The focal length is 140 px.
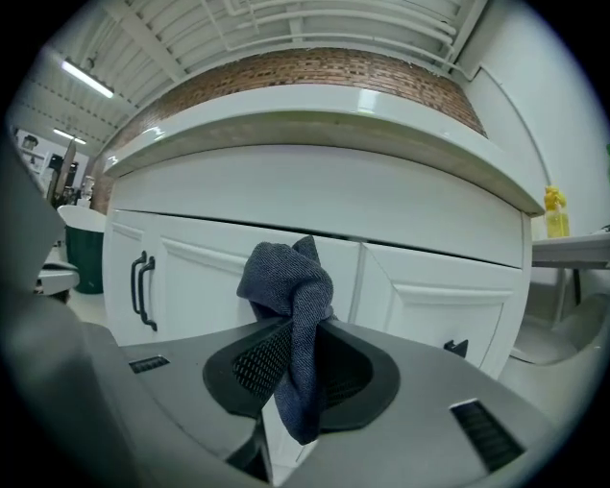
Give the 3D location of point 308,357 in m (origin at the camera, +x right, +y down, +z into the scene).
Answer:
(0.003, 0.083, 0.090)

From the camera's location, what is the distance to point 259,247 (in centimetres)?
10.9

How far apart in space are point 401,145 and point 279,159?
0.128 meters

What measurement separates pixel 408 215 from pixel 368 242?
5.0 cm

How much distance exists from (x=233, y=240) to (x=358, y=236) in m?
0.124

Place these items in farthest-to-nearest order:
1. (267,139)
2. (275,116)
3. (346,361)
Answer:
(267,139) → (275,116) → (346,361)

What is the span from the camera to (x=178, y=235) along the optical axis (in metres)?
0.155

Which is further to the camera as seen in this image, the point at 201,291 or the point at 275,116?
the point at 201,291

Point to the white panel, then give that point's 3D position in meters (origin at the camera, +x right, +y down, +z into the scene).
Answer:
(315,205), at (0.010, -0.037, 0.134)

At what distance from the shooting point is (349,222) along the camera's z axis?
0.129 metres

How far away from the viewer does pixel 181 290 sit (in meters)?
0.152

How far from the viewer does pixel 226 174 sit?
14.9 cm

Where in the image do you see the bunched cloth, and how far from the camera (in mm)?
(307,314), 96 mm

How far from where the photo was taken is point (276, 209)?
0.456ft

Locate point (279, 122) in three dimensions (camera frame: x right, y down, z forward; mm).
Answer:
(-25, -118, 115)

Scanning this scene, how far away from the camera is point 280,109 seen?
0.102 meters

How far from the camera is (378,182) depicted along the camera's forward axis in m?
0.128

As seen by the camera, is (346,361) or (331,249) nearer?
(346,361)

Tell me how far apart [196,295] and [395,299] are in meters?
0.220
